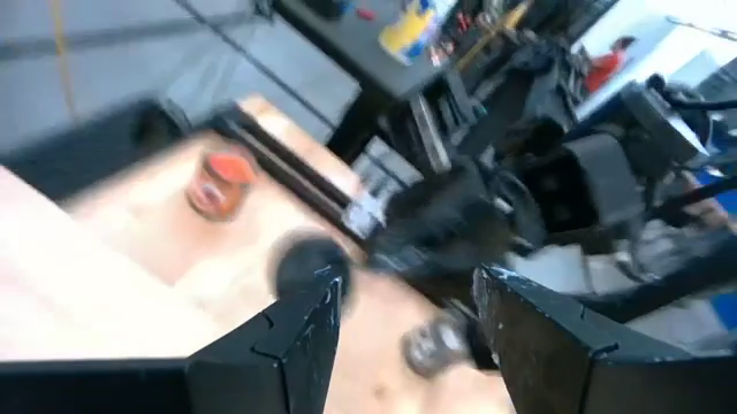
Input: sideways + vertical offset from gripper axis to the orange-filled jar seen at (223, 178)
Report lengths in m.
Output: 0.205 m to the left, then 0.072 m down.
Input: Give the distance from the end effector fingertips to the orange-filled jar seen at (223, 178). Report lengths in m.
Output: 0.435 m.
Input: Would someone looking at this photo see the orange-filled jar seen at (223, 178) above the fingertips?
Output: Yes.
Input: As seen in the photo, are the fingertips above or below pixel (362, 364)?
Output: Above.
